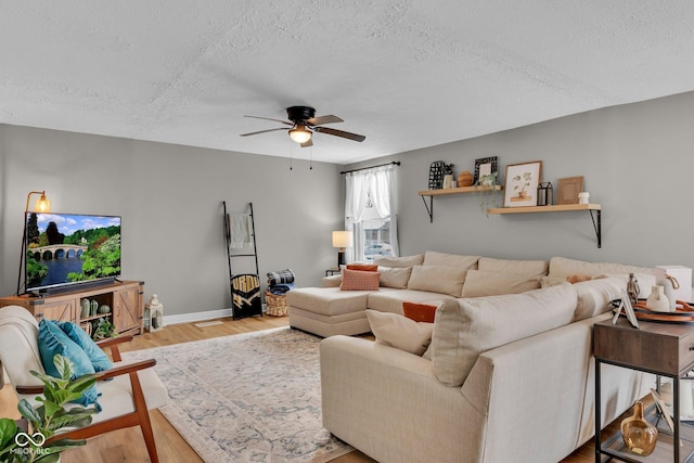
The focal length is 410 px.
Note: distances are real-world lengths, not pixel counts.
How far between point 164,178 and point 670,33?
215 inches

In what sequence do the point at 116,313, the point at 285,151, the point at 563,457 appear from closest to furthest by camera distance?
the point at 563,457, the point at 116,313, the point at 285,151

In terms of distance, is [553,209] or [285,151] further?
[285,151]

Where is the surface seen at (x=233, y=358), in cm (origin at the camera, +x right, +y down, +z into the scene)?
(-114, 127, 411)

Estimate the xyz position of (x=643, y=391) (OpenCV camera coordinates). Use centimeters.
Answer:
(207, 112, 287)

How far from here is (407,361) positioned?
2047 millimetres

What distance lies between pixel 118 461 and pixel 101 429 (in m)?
0.42

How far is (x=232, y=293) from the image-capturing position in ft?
19.4

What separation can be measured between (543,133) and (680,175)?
1349 mm

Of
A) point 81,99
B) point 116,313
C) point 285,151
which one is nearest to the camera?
point 81,99

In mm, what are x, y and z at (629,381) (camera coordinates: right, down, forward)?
(1817, 962, 2641)

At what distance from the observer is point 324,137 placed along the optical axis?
5.23 metres

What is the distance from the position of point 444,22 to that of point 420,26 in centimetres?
14

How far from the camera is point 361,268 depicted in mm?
5703

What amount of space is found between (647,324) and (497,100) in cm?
235

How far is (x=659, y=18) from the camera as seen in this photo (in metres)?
2.32

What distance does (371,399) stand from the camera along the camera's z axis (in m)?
2.15

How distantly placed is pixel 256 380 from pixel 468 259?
292 centimetres

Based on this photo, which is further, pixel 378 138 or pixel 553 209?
pixel 378 138

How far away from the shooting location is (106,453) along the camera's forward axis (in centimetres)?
240

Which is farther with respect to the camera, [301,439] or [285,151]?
[285,151]

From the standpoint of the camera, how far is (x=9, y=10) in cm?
221

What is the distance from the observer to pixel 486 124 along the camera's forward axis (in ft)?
15.1
